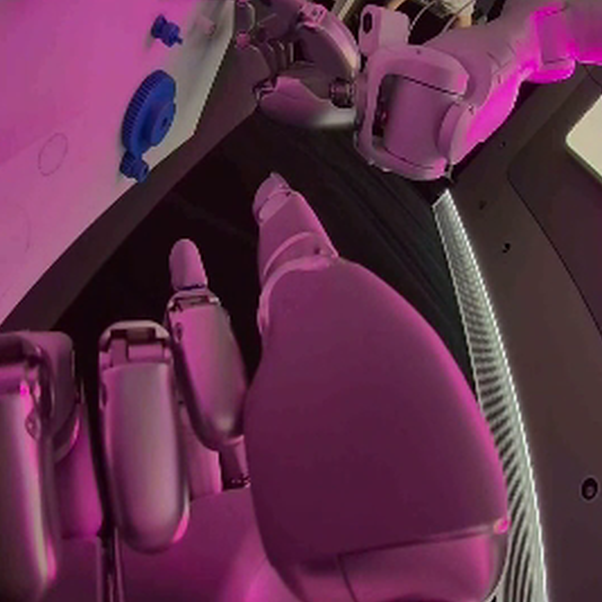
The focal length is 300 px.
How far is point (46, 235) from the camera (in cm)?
17.2
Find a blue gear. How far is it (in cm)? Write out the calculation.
Pixel: (147, 118)
Opposite edges: (122, 170), (169, 75)
Size in pixels = sqrt((169 - 122)^2 + (170 - 75)^2) = 106 px
True size ≈ 7.4 cm
Distance from the camera = focal length * true size / size in pixels = 300 * 7.4 / 106 = 20.9 cm
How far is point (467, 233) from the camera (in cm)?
191.2
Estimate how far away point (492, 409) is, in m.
1.22
